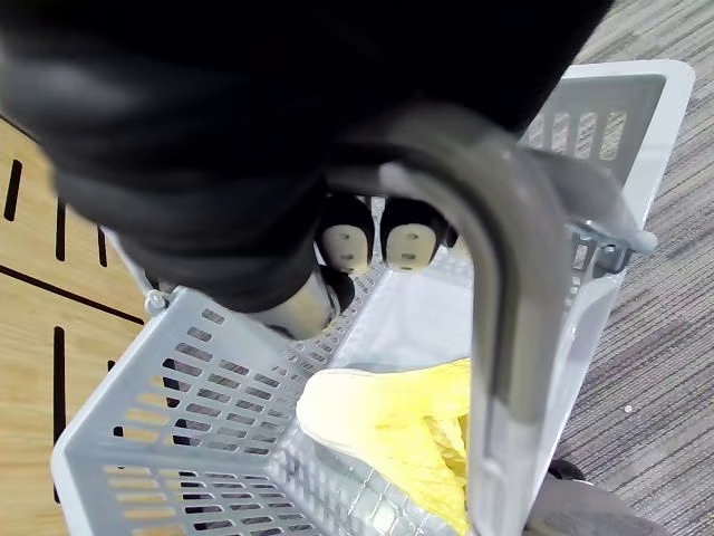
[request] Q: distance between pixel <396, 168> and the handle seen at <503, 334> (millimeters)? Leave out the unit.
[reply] 38
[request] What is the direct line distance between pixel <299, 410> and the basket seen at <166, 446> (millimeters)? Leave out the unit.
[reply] 123
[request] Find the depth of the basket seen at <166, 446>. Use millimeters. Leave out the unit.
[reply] 267
